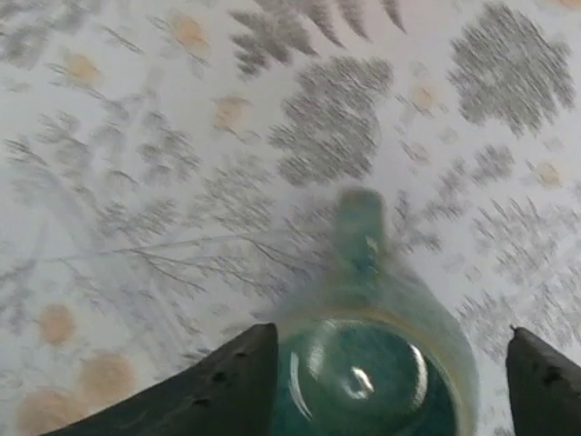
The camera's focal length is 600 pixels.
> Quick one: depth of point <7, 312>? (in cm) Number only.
34.3
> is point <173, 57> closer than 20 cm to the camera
no
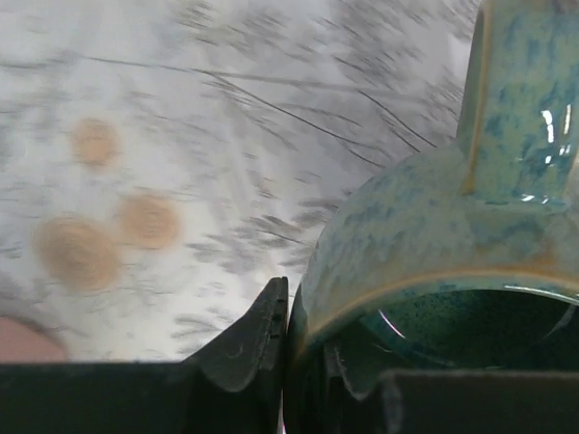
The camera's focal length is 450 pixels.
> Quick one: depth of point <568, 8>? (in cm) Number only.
7.5
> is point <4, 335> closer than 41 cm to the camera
yes
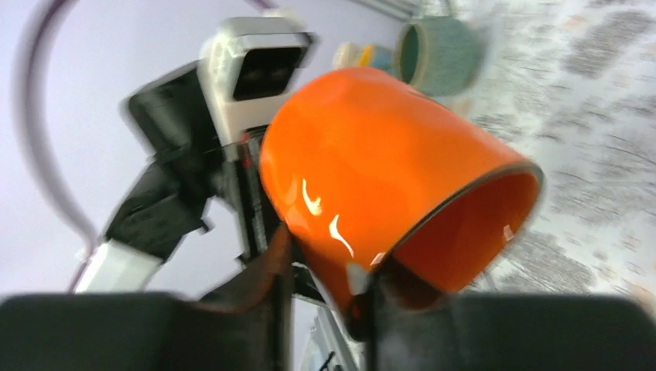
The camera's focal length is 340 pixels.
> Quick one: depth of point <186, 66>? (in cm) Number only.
23.6
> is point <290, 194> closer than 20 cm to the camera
yes
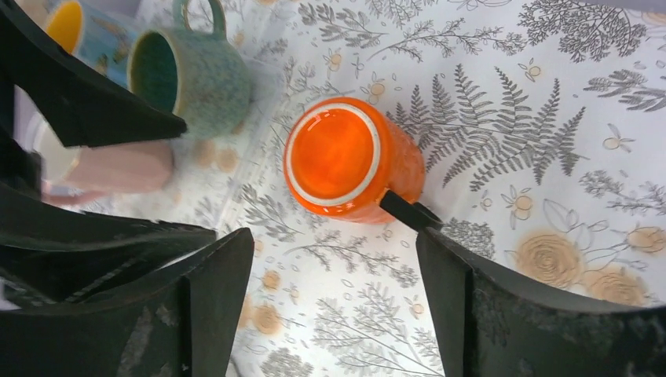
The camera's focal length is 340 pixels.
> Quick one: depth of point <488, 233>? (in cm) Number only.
25.5
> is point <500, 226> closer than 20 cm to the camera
no
